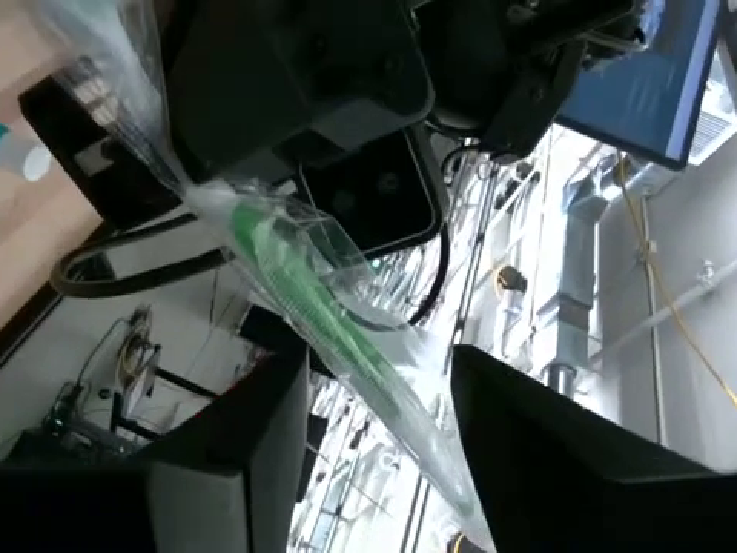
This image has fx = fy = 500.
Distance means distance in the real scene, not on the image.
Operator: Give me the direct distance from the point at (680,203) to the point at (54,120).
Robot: 4.70m.
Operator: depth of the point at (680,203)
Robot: 4.08m.
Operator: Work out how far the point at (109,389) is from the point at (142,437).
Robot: 0.42m.
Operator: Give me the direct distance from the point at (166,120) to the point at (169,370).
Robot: 4.50m.
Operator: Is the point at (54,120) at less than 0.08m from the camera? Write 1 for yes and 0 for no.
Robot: 0
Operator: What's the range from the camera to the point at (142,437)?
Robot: 3.24m.
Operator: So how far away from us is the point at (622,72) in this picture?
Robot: 0.83m.
